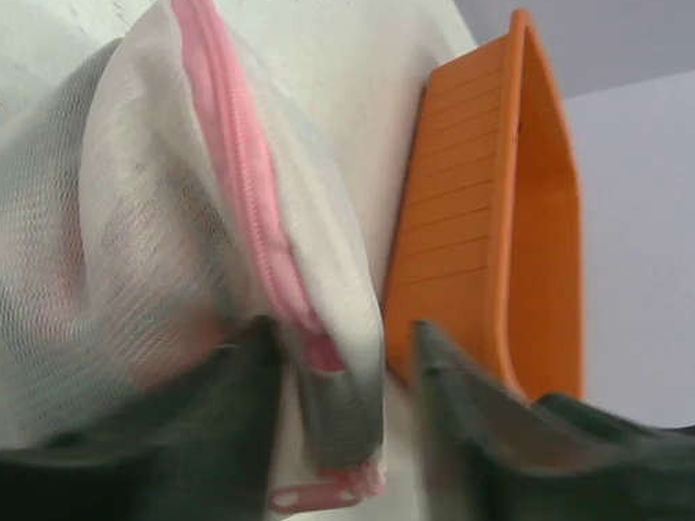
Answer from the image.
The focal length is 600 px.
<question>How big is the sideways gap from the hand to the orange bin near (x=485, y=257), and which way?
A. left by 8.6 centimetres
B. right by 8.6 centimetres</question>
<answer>B.</answer>
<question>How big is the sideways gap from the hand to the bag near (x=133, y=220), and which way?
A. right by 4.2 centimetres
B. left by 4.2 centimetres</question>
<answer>B.</answer>
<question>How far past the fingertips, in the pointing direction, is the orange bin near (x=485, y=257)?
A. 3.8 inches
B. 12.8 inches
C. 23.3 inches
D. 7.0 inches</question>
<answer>D.</answer>
